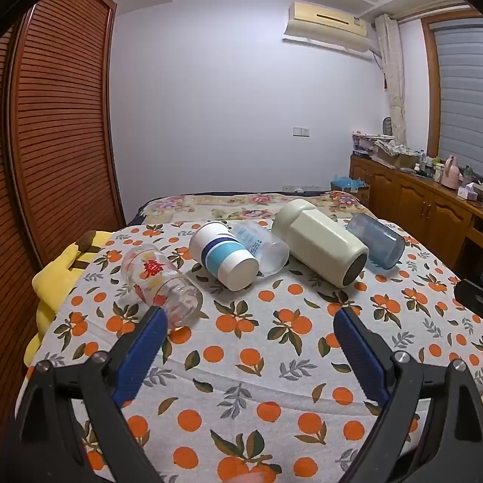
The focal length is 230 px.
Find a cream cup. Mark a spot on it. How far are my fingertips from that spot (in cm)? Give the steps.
Where the fingertips would meet: at (251, 306), depth ≈ 13.1 cm
Cream cup: at (323, 242), depth ≈ 28.7 cm
Ahead = object depth - fingertip depth = 28.7 - 13.1 = 15.6 cm
Right of the fingertips ≈ 9.4 cm
Down from the fingertips ≈ -4.1 cm
Total distance = √(ahead² + right² + down²) = √(15.6² + 9.4² + (-4.1)²) = 18.7 cm
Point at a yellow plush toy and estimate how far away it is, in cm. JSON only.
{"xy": [56, 275], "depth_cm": 38.4}
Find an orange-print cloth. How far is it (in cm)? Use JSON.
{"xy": [253, 352], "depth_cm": 21.2}
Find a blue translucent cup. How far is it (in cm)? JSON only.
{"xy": [376, 242], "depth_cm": 32.9}
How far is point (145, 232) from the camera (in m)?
0.437
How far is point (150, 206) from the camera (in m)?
1.270
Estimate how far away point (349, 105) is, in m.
1.875
